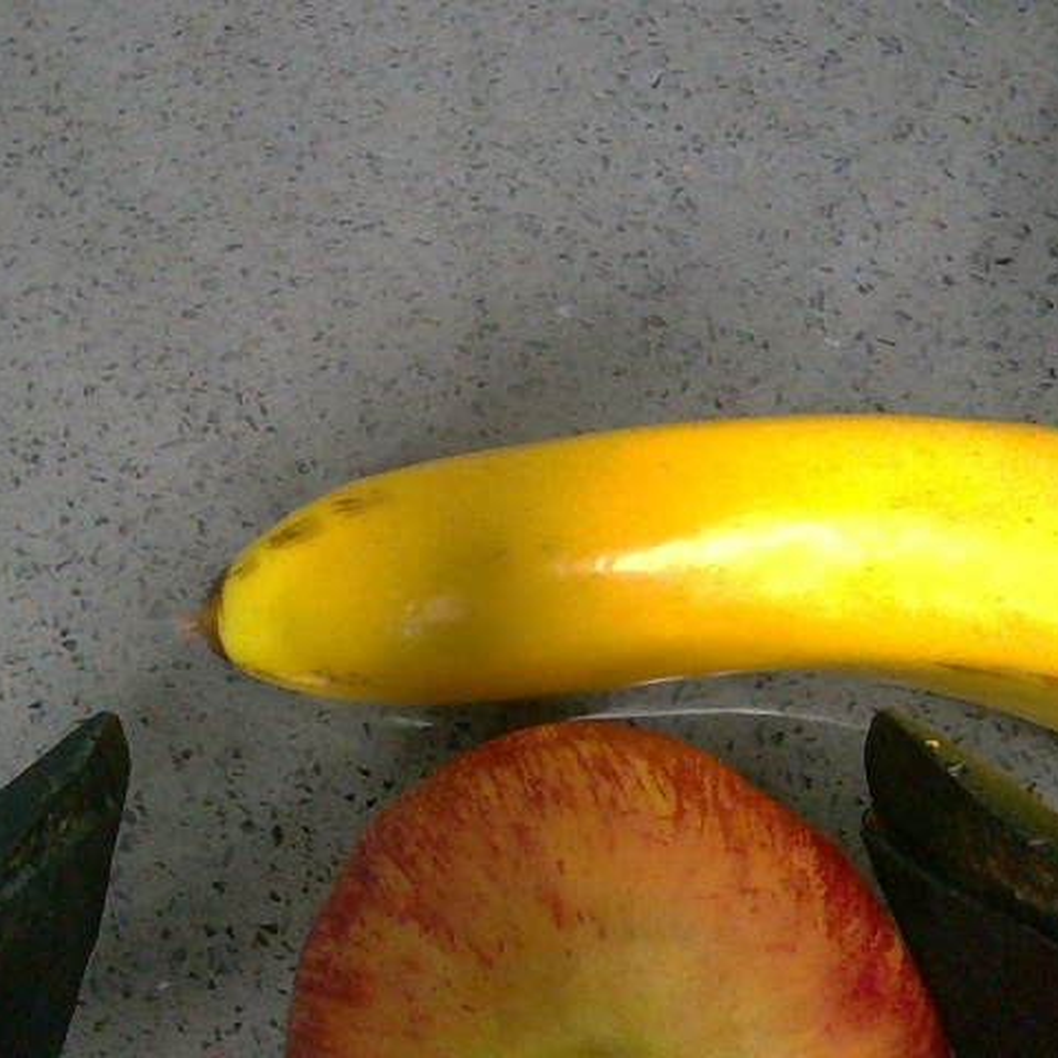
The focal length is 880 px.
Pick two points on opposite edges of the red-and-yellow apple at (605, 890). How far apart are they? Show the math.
Actual size ≈ 4.9 cm
Edges: (331, 890), (869, 890)
Size in pixels = 869 - 331 = 538 px
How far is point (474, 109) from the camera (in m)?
0.178
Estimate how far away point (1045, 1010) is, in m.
0.073
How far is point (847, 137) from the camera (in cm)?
16.6
